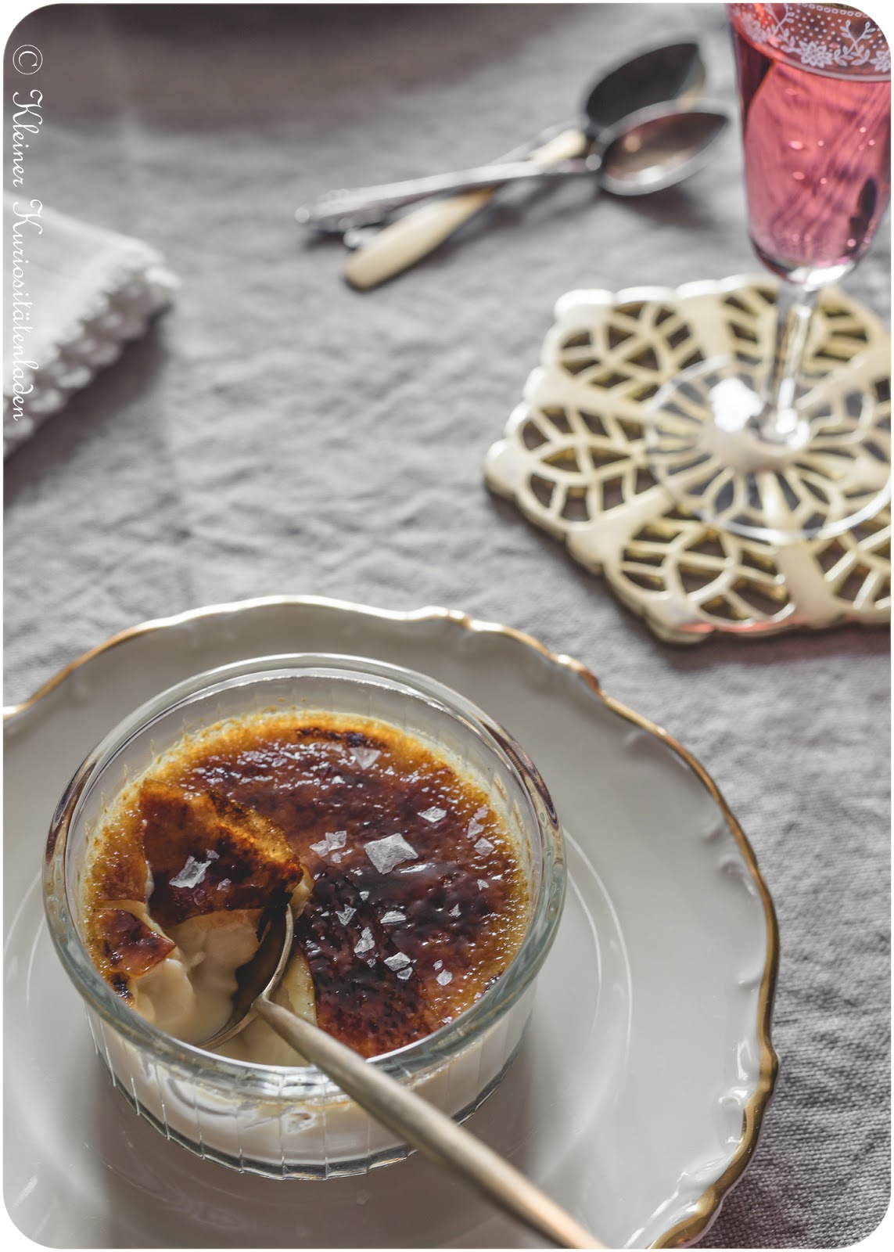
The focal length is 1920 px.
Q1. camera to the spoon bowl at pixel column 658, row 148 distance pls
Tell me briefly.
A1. Roughly 53.2 centimetres.

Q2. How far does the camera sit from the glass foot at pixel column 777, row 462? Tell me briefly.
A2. Somewhere near 46.9 centimetres.

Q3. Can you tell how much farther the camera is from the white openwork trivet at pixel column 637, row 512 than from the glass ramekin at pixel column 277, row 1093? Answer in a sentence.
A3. It's 12.0 centimetres deeper.

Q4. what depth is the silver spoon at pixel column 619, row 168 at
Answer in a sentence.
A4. That's 53.1 centimetres.

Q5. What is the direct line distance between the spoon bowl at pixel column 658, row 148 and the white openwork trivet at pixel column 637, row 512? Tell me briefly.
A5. 13.1 centimetres or so.

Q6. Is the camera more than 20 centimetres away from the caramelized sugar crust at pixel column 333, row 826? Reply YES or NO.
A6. YES.

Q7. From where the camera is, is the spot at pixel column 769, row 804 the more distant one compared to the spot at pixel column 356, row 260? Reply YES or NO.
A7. NO.

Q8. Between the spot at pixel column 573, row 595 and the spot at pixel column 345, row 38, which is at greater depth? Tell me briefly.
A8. the spot at pixel column 345, row 38

